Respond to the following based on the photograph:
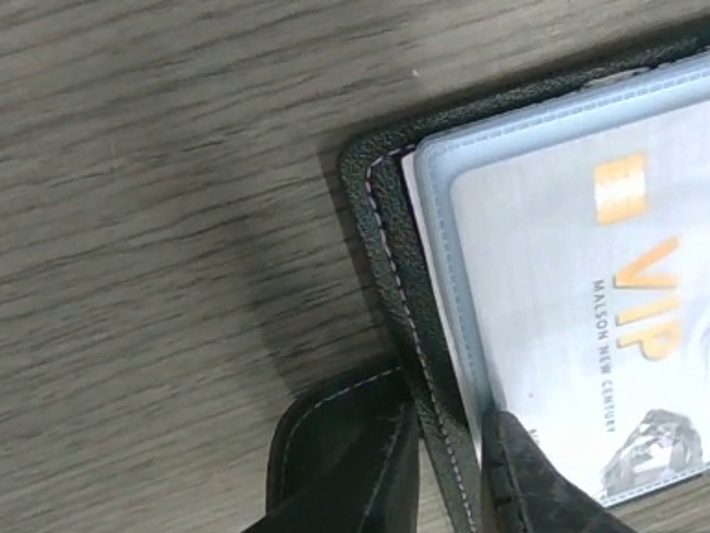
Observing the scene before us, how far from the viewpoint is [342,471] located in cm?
10.8

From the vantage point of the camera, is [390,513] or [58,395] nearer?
[390,513]

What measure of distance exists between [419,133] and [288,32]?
2.3 cm

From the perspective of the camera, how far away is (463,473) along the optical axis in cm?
15.3

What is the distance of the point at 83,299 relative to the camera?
0.127 metres

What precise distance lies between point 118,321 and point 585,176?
76mm

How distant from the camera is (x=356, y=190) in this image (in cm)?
12.3

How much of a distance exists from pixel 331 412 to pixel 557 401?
4.2 centimetres

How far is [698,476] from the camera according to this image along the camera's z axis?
0.585ft

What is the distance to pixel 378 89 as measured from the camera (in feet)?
0.388

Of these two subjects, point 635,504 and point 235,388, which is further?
point 635,504

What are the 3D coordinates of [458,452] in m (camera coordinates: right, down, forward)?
(0.020, 0.036, 0.150)

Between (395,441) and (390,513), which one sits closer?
(390,513)

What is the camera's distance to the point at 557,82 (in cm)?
12.1

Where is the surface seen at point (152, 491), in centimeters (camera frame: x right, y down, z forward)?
(-3.7, 4.1, 14.9)

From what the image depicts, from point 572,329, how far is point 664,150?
3.4 centimetres

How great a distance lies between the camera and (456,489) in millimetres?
157

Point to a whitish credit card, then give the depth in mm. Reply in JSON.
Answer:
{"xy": [618, 305], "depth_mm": 136}
